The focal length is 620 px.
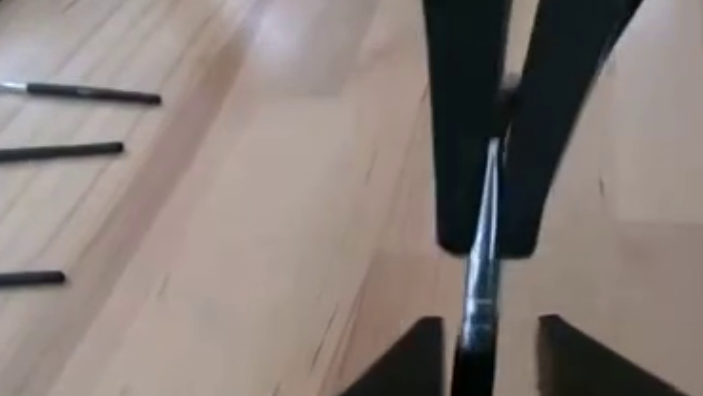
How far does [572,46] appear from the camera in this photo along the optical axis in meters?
0.085

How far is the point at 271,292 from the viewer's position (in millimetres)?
247

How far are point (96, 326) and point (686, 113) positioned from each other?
0.263 meters

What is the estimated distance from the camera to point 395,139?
29.2cm

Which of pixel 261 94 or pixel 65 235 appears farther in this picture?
pixel 261 94

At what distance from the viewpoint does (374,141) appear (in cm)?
29.5

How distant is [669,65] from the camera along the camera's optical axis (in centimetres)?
27.7

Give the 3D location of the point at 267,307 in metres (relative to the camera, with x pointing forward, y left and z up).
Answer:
(0.242, 0.032, -0.042)

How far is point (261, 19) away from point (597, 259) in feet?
0.916

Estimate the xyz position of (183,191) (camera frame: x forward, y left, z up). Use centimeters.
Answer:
(30.7, 7.8, 0.3)

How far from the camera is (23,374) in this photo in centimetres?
25.3

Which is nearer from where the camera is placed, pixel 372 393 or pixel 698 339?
pixel 372 393

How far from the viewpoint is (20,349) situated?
0.861 feet

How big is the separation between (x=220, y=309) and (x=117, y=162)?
0.129m

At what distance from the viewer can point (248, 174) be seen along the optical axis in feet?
0.996

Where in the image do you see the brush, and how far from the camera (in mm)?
(477, 265), 88 mm

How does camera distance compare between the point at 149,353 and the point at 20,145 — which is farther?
the point at 20,145

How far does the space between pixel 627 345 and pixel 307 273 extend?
12.4 centimetres
